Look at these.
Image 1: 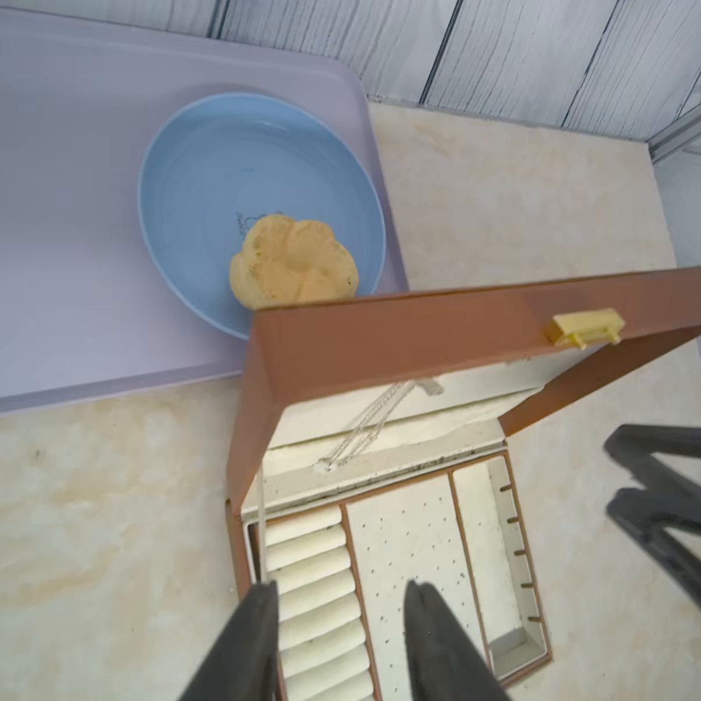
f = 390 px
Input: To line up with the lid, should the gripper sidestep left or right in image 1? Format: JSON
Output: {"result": "right"}
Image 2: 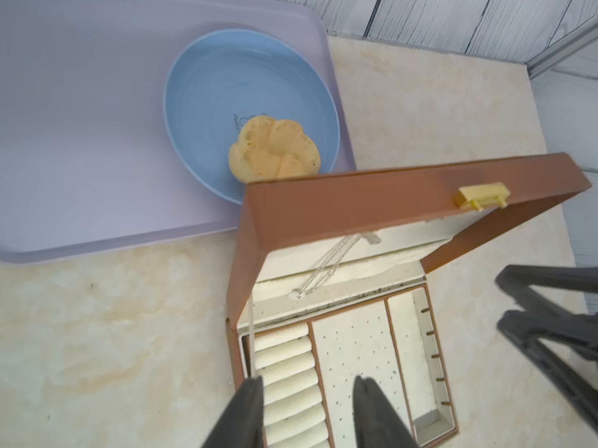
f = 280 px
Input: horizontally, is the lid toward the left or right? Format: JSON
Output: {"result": "right"}
